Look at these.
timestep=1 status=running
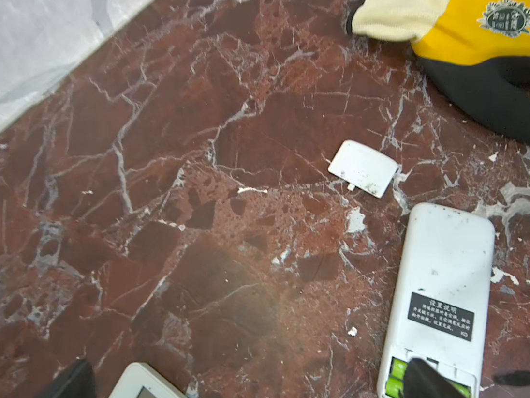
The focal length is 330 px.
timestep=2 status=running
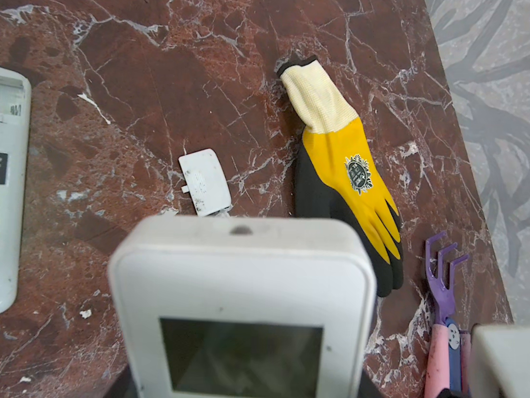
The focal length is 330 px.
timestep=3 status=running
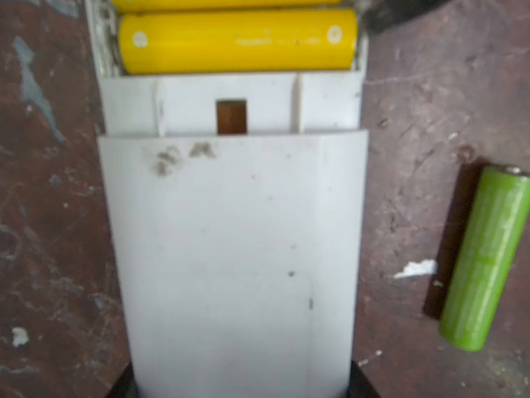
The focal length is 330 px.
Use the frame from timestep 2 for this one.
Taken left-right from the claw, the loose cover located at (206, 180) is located 3.2 cm to the left.
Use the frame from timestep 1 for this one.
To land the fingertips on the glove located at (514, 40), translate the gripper 21.8 cm to the right, 7.3 cm up and 22.2 cm forward.
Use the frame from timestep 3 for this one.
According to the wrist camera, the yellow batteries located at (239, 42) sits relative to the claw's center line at 8.4 cm up.
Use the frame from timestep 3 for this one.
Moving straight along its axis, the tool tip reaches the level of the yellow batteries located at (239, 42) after 0.5 cm.
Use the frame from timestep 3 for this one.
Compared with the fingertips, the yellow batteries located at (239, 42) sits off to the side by 0.1 cm to the left.
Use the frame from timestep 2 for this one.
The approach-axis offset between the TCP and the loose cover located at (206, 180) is 18.3 cm.
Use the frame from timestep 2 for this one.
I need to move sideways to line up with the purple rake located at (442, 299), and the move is 25.2 cm to the right.
